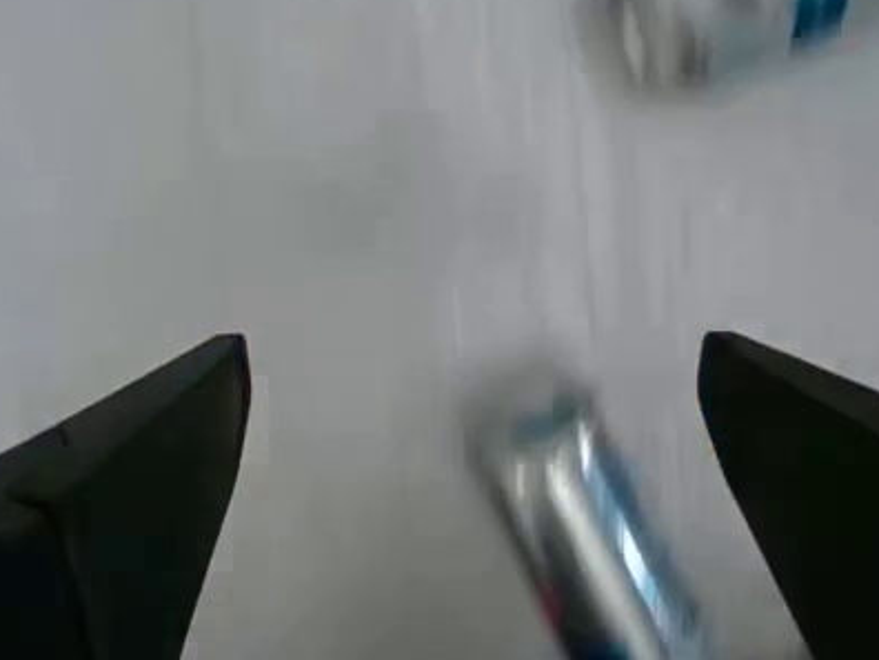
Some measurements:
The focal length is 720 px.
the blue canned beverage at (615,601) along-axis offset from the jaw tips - 8.9 centimeters
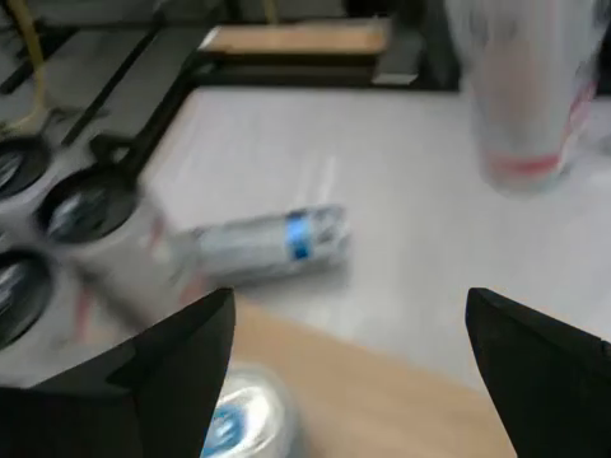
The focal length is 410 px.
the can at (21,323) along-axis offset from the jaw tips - 4.9 centimeters
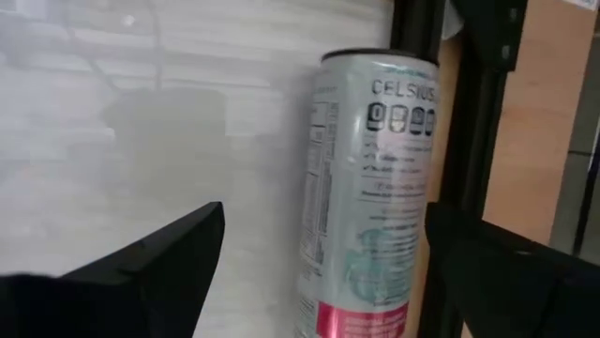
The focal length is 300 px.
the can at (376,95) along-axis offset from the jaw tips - 2.7 centimeters
